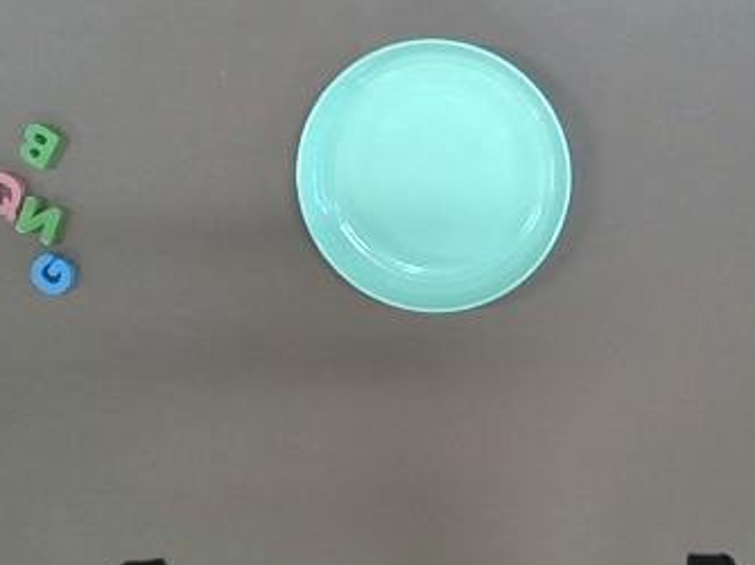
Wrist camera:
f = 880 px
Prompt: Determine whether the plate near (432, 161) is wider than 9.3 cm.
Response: Yep

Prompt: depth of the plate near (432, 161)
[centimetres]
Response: 65.0 cm

